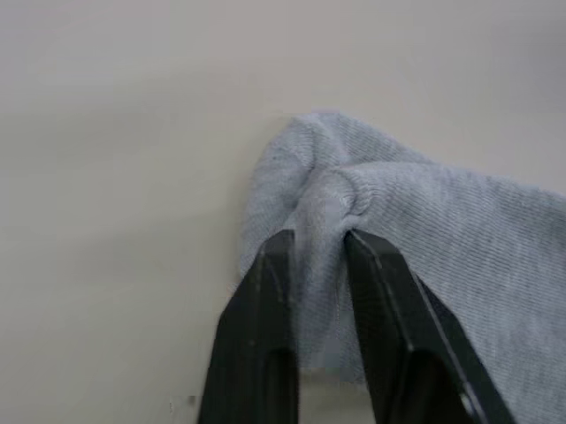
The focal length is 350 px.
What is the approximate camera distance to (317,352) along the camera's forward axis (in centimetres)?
9.2

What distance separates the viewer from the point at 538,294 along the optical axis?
100mm

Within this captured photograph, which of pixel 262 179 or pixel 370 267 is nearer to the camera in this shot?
pixel 370 267

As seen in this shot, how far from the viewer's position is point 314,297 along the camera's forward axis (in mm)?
89

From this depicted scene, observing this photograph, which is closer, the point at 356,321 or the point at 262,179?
the point at 356,321

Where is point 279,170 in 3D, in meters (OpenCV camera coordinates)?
(-0.001, -0.013, 0.112)

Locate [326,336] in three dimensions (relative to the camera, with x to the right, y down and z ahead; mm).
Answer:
(12, 33, 92)

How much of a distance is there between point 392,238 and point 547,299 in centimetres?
4.9

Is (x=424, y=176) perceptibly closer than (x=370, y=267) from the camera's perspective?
No

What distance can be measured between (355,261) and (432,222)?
34 millimetres

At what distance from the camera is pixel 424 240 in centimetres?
10.0

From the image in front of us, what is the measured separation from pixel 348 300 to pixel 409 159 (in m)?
0.05

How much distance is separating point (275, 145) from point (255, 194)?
19 mm

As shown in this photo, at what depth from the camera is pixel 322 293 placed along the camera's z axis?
89mm

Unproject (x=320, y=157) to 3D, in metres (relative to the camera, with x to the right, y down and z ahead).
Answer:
(0.012, -0.017, 0.112)

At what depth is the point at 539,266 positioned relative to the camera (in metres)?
0.10

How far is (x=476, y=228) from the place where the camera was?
4.02 inches

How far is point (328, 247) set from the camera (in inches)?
3.43

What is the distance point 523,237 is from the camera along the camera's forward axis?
104mm

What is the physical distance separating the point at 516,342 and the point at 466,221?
36 millimetres
